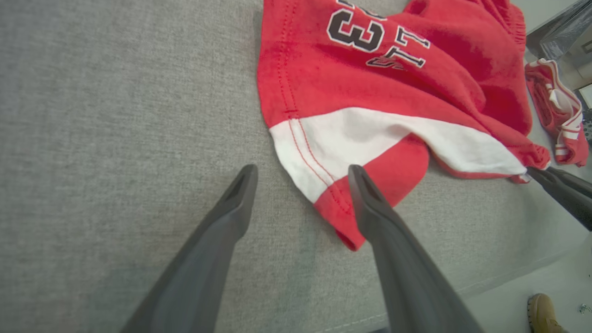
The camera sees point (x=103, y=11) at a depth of 9.9 centimeters.
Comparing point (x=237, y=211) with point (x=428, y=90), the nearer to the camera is point (x=237, y=211).
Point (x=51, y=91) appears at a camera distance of 8.5 centimeters.
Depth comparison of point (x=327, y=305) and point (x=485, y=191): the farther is point (x=485, y=191).
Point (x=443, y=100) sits 15.3 centimeters from the camera.
